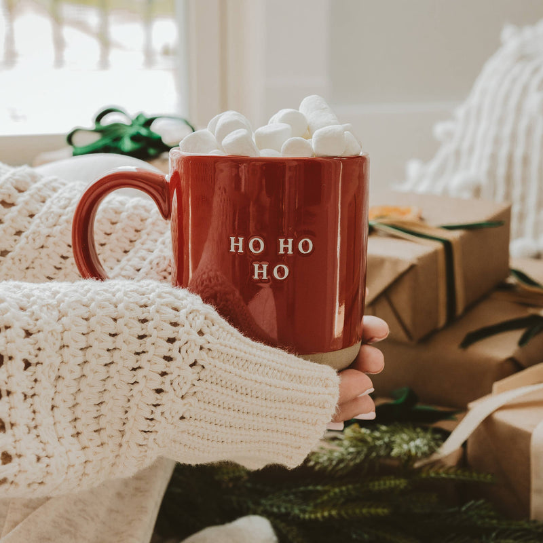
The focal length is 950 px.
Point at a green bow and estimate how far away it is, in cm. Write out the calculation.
Pixel: (124, 136)
Endpoints: (66, 138), (193, 130)
Span in the image = √((193 − 66)² + (138 − 130)²) = 127 px
Actual span ≈ 8.8 cm
Distance from the camera = focal length × actual span ÷ span in the image = 950 × 8.8 ÷ 127 = 65.8 cm
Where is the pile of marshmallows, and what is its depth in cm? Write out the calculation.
Pixel: (277, 134)
Endpoints: (180, 142), (351, 131)
Span in the image = √((351 − 180)² + (142 − 131)²) = 171 px
Actual span ≈ 7.4 cm
Distance from the camera = focal length × actual span ÷ span in the image = 950 × 7.4 ÷ 171 = 41.1 cm
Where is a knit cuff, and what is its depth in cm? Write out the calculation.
Pixel: (252, 402)
Endpoints: (182, 402), (336, 404)
Span in the image = √((336 − 182)² + (404 − 402)²) = 154 px
Actual span ≈ 6.8 cm
Distance from the camera = focal length × actual span ÷ span in the image = 950 × 6.8 ÷ 154 = 41.9 cm
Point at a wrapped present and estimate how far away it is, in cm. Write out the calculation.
Pixel: (433, 258)
Endpoints: (368, 313), (501, 204)
Span in the image = √((501 − 368)² + (313 − 204)²) = 172 px
Actual span ≈ 12.5 cm
Distance from the camera = focal length × actual span ÷ span in the image = 950 × 12.5 ÷ 172 = 69.0 cm
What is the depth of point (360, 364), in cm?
44.8
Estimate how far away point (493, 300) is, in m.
0.752
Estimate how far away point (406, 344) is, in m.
0.690
